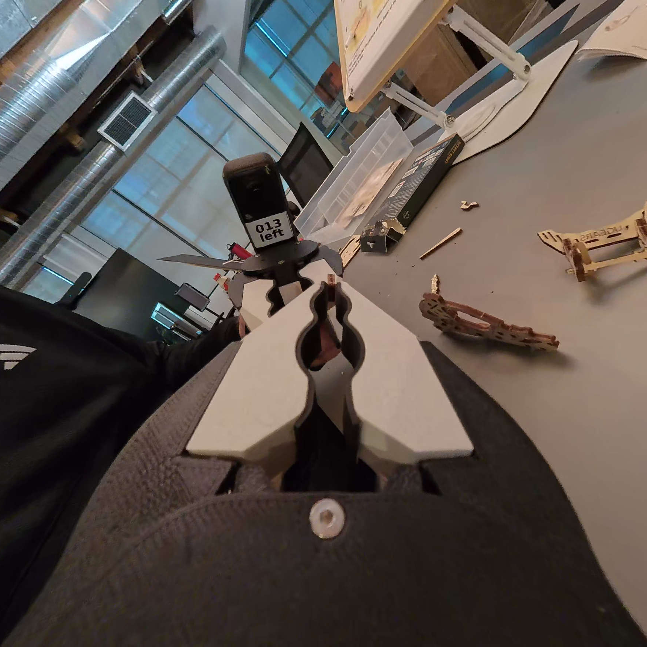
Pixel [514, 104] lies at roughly 38 cm from the camera.
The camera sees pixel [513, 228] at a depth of 25 cm.
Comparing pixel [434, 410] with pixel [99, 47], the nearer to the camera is pixel [434, 410].
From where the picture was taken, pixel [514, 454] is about 6 cm away.
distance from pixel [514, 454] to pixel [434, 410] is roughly 2 cm
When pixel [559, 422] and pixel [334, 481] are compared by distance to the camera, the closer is pixel [559, 422].
